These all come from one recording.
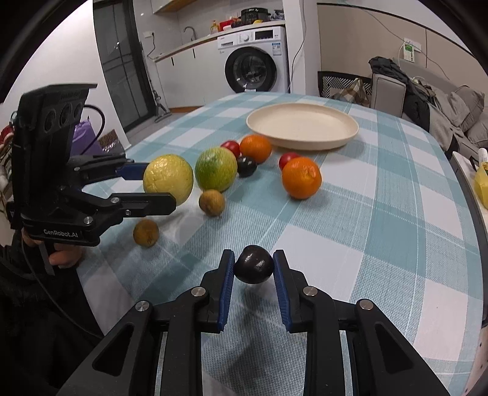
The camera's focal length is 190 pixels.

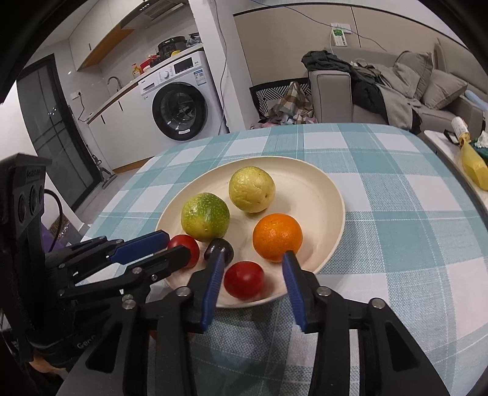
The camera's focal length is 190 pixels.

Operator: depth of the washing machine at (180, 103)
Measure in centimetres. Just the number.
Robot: 114.7
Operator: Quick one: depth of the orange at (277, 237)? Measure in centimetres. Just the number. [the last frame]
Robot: 13.0
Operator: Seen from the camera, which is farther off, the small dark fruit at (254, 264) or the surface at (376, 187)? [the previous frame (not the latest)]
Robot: surface at (376, 187)
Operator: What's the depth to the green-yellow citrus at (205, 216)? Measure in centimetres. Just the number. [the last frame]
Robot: 15.0
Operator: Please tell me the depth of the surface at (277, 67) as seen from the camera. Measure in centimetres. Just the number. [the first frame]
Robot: 101.9
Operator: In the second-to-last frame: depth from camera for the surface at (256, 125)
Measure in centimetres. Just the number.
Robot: 28.6
